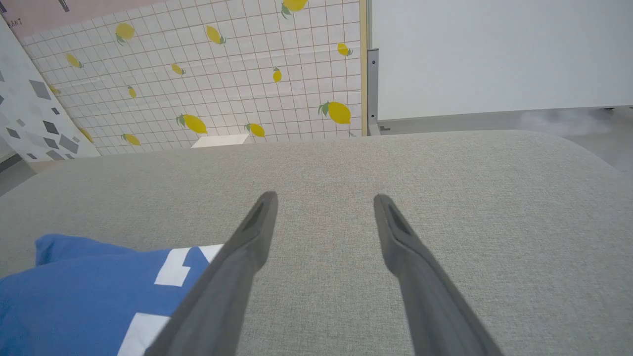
### Estimate depth: the garment @ (89,291). No need to be exact.
18 centimetres

### 5 centimetres: is the spot at (225,280) farther than that from the camera? Answer yes or no.
yes

### Is the spot at (492,282) further away from the camera than the spot at (396,151)? Answer yes or no.
no

### how far apart the garment @ (89,291) and the spot at (492,282)
No need to be exact.
32 centimetres

### In terms of depth, which comes first from the camera: the spot at (429,211) or the spot at (176,290)?
the spot at (176,290)

### The spot at (465,242) or the spot at (426,259), farther from camera?
the spot at (465,242)

